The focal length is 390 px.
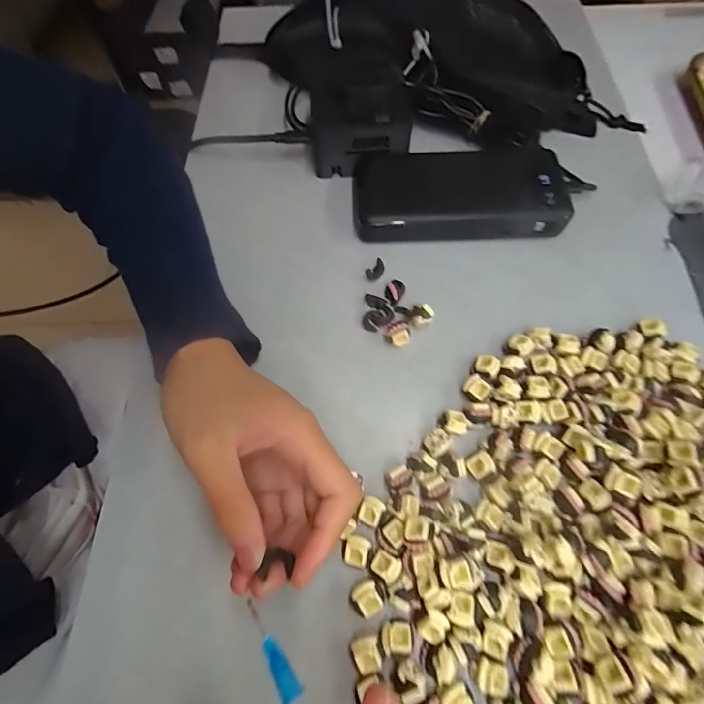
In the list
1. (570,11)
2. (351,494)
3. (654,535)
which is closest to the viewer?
(351,494)

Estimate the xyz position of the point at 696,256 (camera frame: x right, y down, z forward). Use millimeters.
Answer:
(257, -71, 293)

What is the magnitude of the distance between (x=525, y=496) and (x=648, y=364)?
125mm

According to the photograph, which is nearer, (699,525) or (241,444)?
(241,444)

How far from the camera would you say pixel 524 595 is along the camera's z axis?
0.196 meters

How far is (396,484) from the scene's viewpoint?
0.217m

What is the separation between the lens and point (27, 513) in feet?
1.107

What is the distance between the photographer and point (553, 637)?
188 millimetres

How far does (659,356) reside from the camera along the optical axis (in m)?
0.246

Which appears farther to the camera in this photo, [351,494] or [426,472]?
[426,472]

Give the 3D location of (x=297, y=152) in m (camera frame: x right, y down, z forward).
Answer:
(-0.048, -0.174, 0.343)

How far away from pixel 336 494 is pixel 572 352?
0.179m

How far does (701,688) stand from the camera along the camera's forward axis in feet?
0.596

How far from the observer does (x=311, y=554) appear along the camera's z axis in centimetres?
16.6

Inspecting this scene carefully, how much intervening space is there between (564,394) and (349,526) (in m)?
0.149

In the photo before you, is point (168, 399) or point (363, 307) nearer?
point (168, 399)

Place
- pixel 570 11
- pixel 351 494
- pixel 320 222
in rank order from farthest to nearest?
pixel 570 11, pixel 320 222, pixel 351 494

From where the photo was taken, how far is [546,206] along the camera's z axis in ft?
0.937

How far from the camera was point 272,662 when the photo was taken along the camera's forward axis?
11.4 cm

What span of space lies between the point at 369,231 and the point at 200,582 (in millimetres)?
257

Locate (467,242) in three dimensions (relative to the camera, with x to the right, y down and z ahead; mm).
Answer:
(89, -84, 302)

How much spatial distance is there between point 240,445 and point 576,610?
0.607ft

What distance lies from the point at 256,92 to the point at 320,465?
1.316 feet
